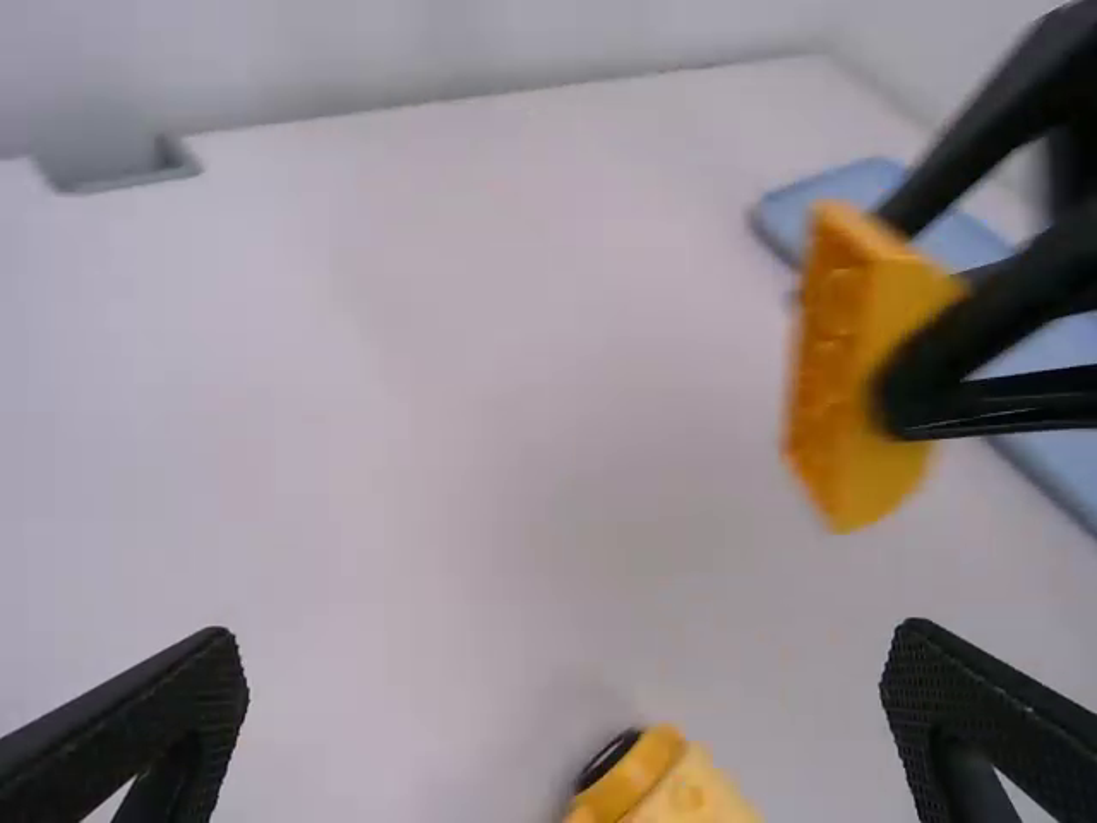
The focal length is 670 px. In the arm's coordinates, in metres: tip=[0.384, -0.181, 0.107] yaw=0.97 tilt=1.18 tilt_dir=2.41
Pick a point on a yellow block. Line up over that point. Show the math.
Yellow block: pixel (875, 290)
Spot straight below the gripper: below the image
Error right in the image: about 0.044 m
Error up in the image: about 0.054 m
Image right, in the arm's axes = (cos(yaw), sin(yaw)) = (cos(0.97), sin(0.97)) = (0.565, 0.825)
Image up, in the arm's axes = (-sin(yaw), cos(yaw)) = (-0.825, 0.565)
Move = error right * image right + error up * image up = 0.044 * (0.565, 0.825) + 0.054 * (-0.825, 0.565) = (-0.020, 0.067) m
Goal = tip + move = (0.384, -0.181) + (-0.020, 0.067) = (0.364, -0.114) m
Distance to move = sqrt((-0.020)^2 + 0.067^2) = 0.070 m
Lined up before moving (within 0.02 m)? 0.070 >= 0.02, so no
